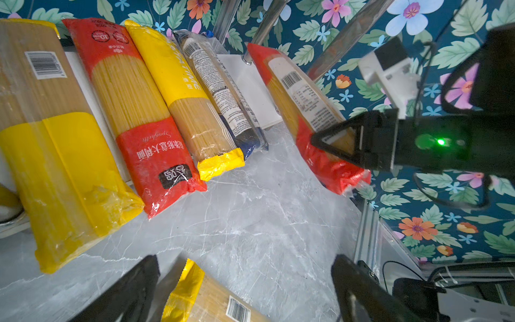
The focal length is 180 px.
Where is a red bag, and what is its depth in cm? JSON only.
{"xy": [134, 98], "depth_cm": 23.6}
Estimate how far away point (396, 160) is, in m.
0.205
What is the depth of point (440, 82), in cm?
39.9
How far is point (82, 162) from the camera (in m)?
0.178
